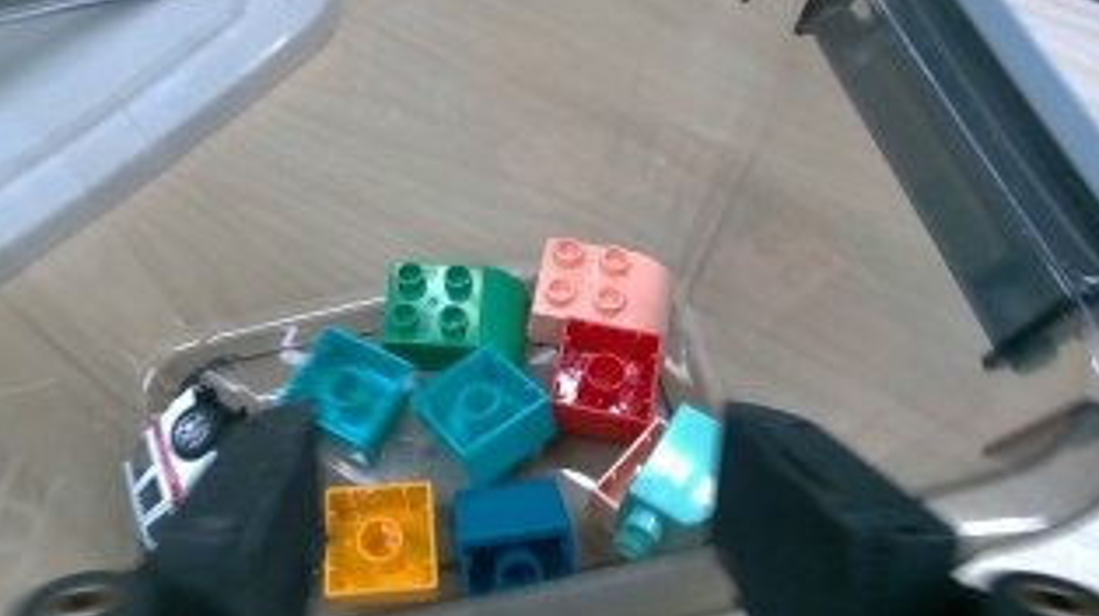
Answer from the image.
Going from the red block at <610, 376> to the pale turquoise block at <673, 481>, what are the camera-frame left/right, up/down and forward/back distances?
[A] right 0.5 centimeters, down 2.9 centimeters, back 5.2 centimeters
[B] right 0.5 centimeters, up 2.9 centimeters, back 5.2 centimeters
[A] right 0.5 centimeters, down 2.9 centimeters, back 5.2 centimeters
In comparison with the dark blue block at <516, 530>, is the small white toy car positioned left or right in the photo?
[A] left
[B] right
[A] left
In image coordinates, is the green block at <449, 313> located right or left of the pale turquoise block at <673, 481>?
[A] right
[B] left
[B] left
